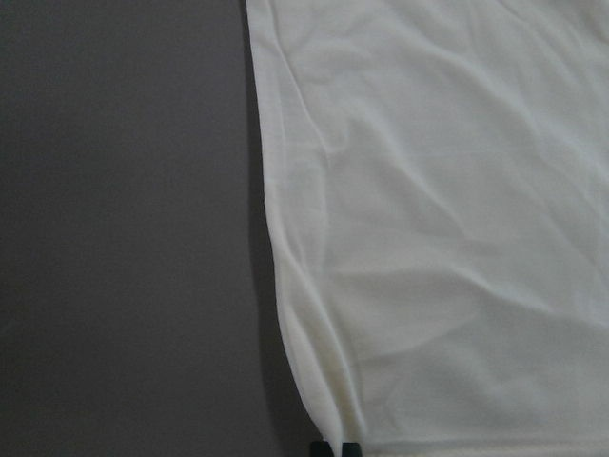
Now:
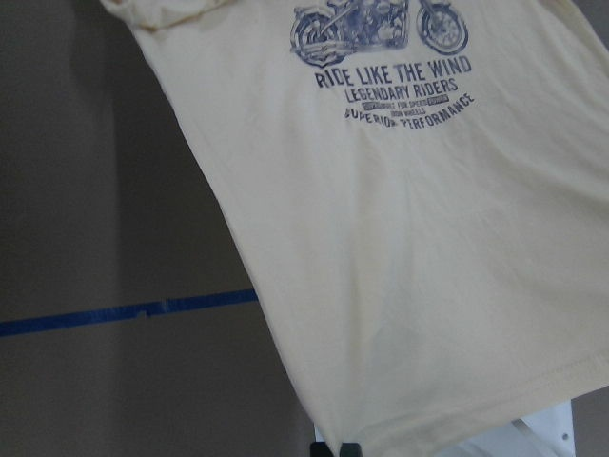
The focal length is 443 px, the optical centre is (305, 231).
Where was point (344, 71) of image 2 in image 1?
out of view
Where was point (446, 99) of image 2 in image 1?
out of view
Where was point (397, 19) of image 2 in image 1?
out of view
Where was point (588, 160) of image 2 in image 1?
out of view
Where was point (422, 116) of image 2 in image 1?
out of view
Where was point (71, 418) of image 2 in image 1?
out of view
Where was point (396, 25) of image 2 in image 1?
out of view
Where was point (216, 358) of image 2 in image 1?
out of view
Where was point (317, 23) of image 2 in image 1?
out of view
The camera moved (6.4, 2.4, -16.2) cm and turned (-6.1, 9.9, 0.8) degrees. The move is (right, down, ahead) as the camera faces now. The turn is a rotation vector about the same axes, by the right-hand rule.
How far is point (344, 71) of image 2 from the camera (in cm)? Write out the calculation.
Match in image 1: out of view, so can't triangulate
Depth ≈ 33.8 cm
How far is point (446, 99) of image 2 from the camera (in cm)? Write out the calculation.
Match in image 1: out of view, so can't triangulate
Depth ≈ 36.2 cm
